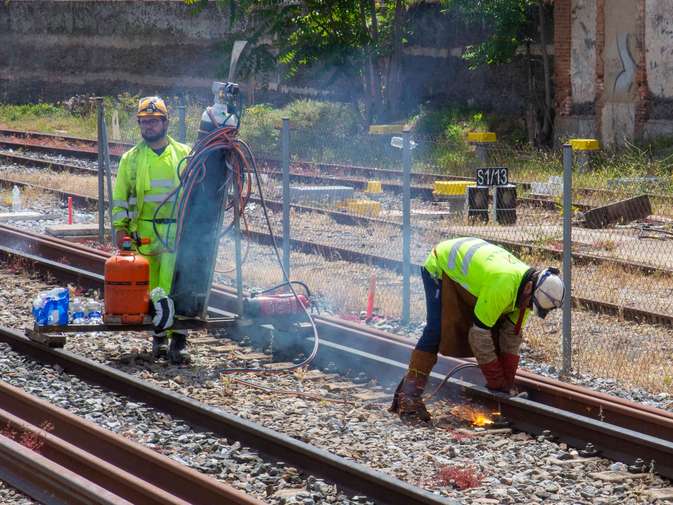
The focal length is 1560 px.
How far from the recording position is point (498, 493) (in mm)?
8625

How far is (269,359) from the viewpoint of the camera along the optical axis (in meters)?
13.6

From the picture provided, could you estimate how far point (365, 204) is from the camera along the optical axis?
2632cm

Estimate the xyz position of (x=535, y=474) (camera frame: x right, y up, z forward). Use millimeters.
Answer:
(1175, -1308, 9185)

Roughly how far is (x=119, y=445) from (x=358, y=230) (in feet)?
50.7

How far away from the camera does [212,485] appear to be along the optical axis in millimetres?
8061

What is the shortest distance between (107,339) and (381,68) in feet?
125

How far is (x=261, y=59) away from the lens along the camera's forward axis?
159 feet

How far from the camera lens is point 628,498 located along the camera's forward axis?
8.66m

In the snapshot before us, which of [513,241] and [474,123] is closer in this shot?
[513,241]

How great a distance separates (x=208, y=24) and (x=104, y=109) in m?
13.7

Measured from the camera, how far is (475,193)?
2534cm

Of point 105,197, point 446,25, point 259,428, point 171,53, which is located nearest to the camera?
point 259,428

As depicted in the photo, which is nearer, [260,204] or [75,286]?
[75,286]

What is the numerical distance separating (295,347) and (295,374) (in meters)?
1.14

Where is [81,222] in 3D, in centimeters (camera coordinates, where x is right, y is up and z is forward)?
(-413, 48, 2526)

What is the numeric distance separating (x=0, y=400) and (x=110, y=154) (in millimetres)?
27040

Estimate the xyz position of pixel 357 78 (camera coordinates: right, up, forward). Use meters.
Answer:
(0.68, 5.71, 51.12)

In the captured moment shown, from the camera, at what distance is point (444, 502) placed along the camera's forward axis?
25.5 feet

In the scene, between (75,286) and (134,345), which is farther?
(75,286)

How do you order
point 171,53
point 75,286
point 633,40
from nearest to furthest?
point 75,286 → point 633,40 → point 171,53

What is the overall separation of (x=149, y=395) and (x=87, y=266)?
8170mm

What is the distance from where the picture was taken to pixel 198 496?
27.0 feet
